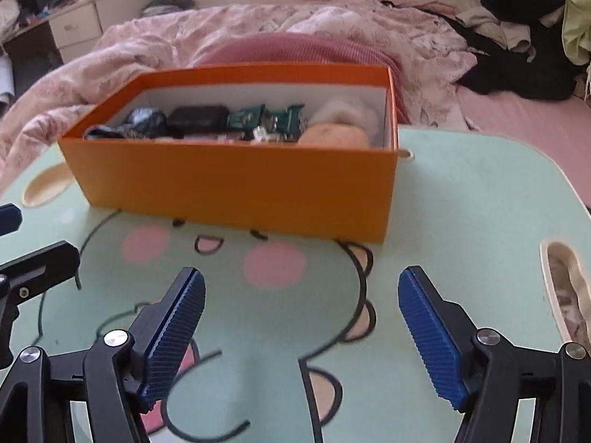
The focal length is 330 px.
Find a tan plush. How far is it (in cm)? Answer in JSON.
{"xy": [338, 135], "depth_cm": 23.2}
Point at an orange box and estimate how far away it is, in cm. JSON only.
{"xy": [270, 187], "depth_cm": 17.4}
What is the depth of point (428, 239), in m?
0.182
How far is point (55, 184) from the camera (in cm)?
26.7
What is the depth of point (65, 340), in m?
0.141
